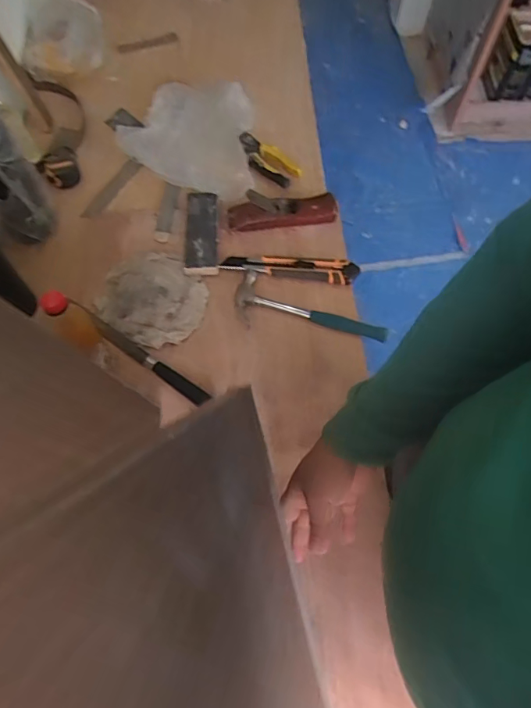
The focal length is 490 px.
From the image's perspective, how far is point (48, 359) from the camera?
491 mm

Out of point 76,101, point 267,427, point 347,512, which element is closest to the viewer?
point 347,512

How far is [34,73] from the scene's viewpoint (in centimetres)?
103.3

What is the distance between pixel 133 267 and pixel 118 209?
152 millimetres

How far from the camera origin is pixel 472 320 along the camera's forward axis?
1.241 feet

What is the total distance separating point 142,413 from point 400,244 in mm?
1212

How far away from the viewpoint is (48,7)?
1.055 meters

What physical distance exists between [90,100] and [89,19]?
20.2 cm

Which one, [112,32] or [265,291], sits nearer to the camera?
[265,291]

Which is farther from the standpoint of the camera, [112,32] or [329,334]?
[112,32]

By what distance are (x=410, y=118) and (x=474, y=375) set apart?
165.4 cm

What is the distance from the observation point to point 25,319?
0.474 m

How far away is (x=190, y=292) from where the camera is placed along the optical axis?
0.812 m

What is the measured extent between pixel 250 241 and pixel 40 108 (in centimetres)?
52.4

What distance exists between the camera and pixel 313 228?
0.884m

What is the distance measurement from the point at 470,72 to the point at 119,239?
1283mm

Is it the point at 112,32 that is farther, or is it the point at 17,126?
the point at 112,32

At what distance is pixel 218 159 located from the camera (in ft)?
2.846

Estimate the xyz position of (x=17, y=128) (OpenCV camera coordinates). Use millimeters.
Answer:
(-460, -418, 905)

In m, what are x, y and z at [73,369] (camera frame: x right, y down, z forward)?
(-0.206, 0.016, 0.523)

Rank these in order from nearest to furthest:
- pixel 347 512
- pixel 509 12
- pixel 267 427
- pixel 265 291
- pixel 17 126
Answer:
pixel 347 512, pixel 267 427, pixel 265 291, pixel 17 126, pixel 509 12

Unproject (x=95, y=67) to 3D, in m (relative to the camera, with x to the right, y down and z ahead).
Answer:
(-0.367, -0.618, 1.053)

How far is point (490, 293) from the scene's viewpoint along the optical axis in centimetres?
36.2
